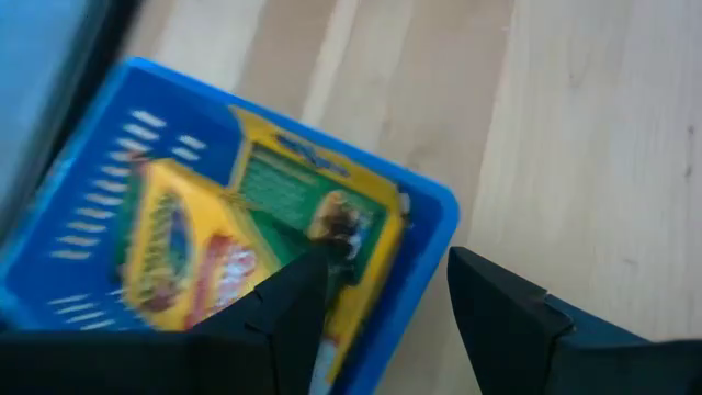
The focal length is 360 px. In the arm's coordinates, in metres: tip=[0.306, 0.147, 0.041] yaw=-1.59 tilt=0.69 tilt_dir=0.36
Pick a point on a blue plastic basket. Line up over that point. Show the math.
Blue plastic basket: pixel (432, 209)
Going straight down, the gripper lands at: (391, 265)
Error right in the image ≈ 0.016 m
Error up in the image ≈ 0.014 m
Image right, in the arm's axes = (cos(yaw), sin(yaw)) = (cos(-1.59), sin(-1.59)) = (-0.019, -1.000)
Image up, in the arm's axes = (-sin(yaw), cos(yaw)) = (1.000, -0.019)
Move = error right · image right + error up · image up = 0.016 · (-0.019, -1.000) + 0.014 · (1.000, -0.019) = (0.014, -0.016) m
Target = tip + move = (0.306, 0.147) + (0.014, -0.016) = (0.320, 0.131) m
Distance to move = √(0.014² + (-0.016)²) = 0.021 m
Lined up before moving (within 0.02 m)? 0.021 ≥ 0.02, so no
